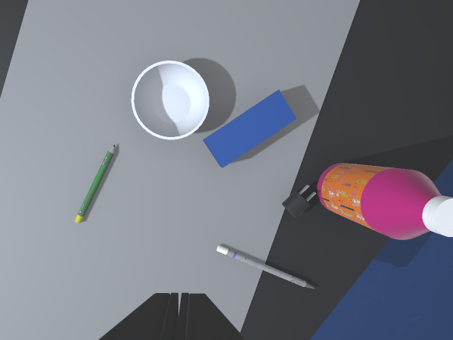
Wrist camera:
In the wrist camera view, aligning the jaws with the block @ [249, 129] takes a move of 6.2 cm to the right and 6.1 cm up.
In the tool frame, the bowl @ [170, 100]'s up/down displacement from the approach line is 9.6 cm up.
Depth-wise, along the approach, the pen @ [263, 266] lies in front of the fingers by 31.5 cm.
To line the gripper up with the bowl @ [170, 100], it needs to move 3.1 cm to the left.
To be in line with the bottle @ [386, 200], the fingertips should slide 17.0 cm to the right.
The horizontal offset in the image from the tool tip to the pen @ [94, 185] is 12.4 cm to the left.
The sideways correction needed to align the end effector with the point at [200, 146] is 0.4 cm to the right.
